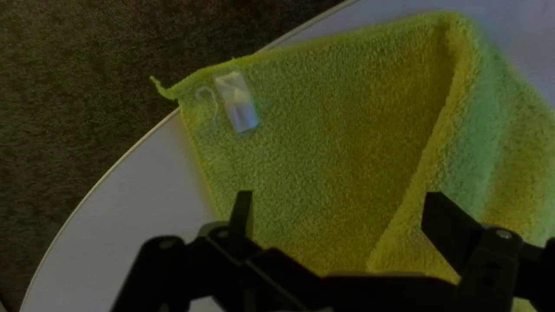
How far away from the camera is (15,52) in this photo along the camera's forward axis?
1112 mm

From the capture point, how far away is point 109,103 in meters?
1.12

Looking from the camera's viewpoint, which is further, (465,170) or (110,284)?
(110,284)

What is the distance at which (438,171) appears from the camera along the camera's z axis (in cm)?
19.6

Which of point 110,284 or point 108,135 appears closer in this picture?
point 110,284

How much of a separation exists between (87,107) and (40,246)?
746 millimetres

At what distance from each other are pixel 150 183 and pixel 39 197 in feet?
4.61

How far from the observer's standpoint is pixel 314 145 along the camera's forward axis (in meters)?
0.21

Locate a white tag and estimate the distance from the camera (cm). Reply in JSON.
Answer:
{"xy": [236, 102], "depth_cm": 20.8}

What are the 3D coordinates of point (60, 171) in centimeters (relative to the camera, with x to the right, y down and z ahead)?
(-86.5, 5.4, 126.1)

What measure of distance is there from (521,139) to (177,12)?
994 millimetres

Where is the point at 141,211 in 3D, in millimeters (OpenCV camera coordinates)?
(-109, 43, 254)

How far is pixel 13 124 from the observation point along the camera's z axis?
3.987ft

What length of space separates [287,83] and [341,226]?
0.361 feet

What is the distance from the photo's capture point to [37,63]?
3.650ft

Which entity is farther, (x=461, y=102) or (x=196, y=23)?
(x=196, y=23)

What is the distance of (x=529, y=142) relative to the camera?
0.20m

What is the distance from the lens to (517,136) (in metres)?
0.19
